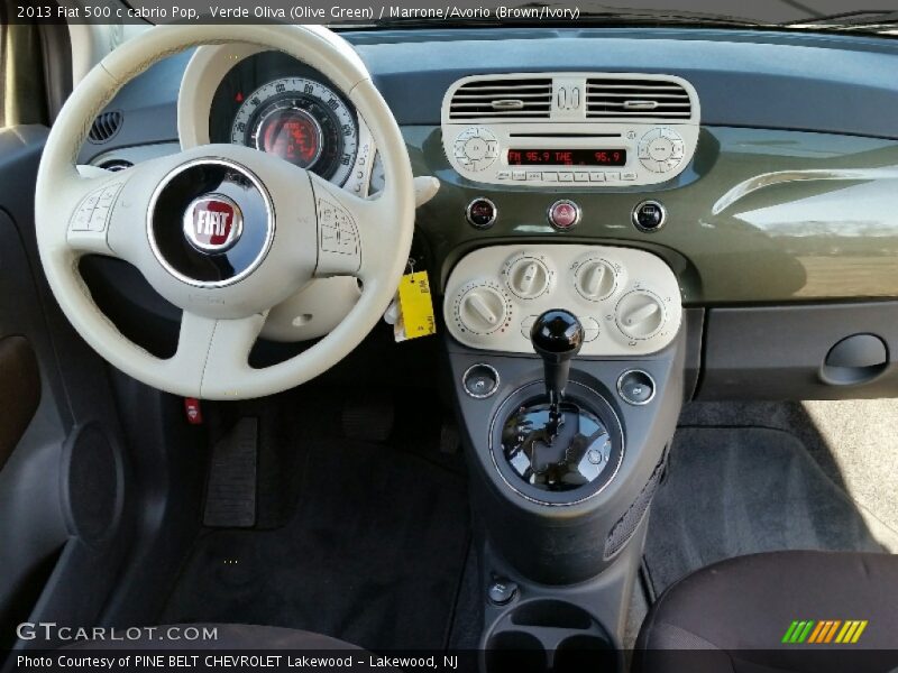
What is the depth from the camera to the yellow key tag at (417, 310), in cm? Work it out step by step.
Edges: (408, 273), (416, 338)
Actual size parallel to the image plane ≈ 11.3 cm
Size in pixels = √((416 - 408)² + (338 - 273)²) = 65 px
Focal length ≈ 900 px
Depth = focal length × actual size / size in pixels = 900 × 11.3 / 65 = 156.5 cm
